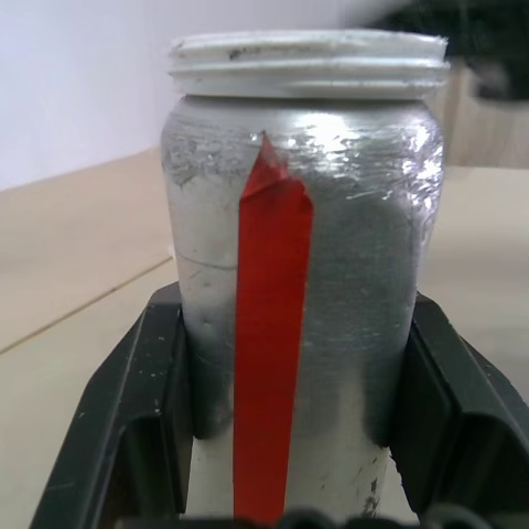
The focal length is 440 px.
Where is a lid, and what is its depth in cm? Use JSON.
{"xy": [353, 63], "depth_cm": 5.5}
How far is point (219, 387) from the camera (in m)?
0.072
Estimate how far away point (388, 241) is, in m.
0.060
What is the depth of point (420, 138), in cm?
6.1
